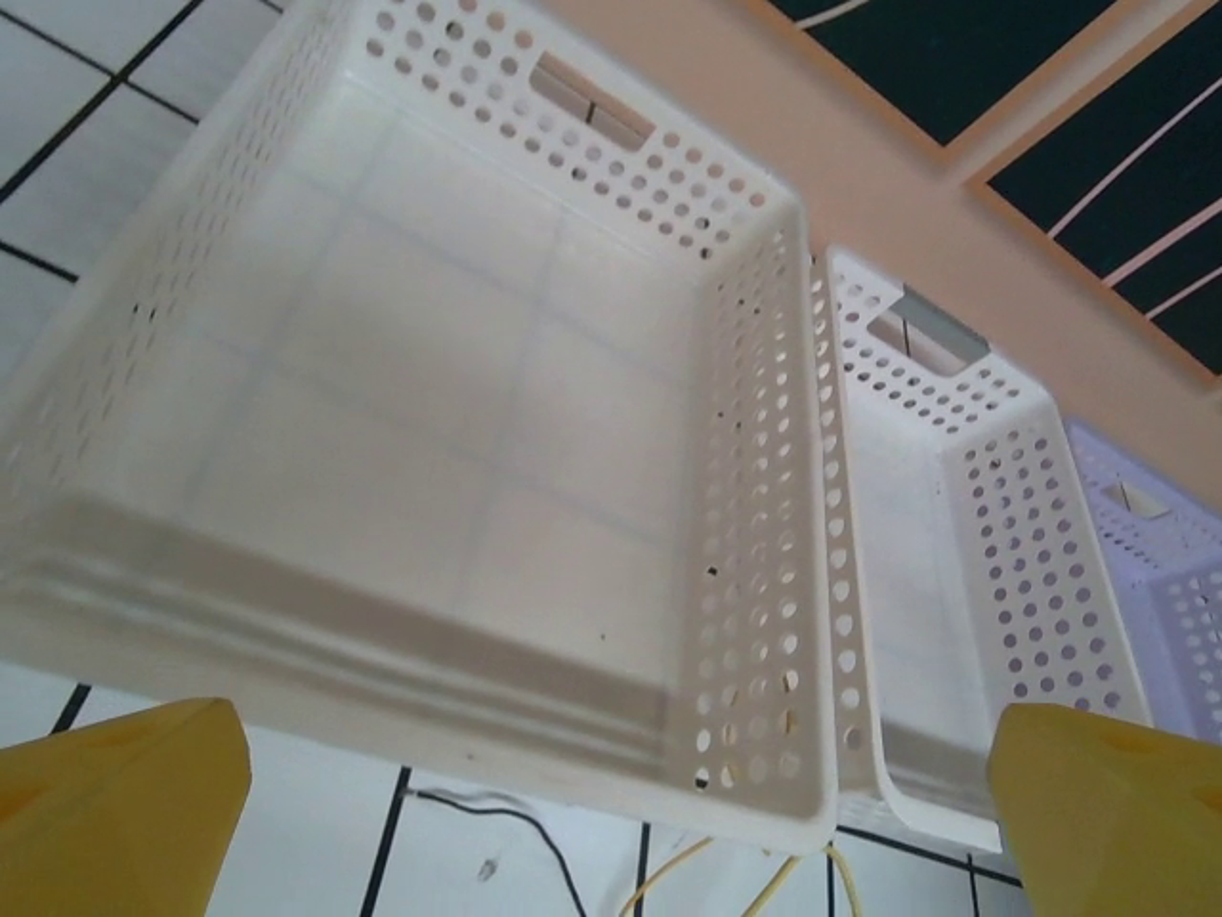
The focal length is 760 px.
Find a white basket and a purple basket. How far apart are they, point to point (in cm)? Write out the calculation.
White basket: at (417, 425), depth ≈ 31.4 cm
Purple basket: at (1159, 539), depth ≈ 59.0 cm
Gap in the image plane ≈ 52.1 cm
Depth gap = 59.0 − 31.4 = 27.6 cm
Straight-line distance = √(gap in the image plane² + depth gap²) = √(52.1² + 27.6²) = 59.0 cm
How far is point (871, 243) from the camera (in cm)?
56.6
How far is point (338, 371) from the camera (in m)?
0.304
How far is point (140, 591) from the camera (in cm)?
23.2
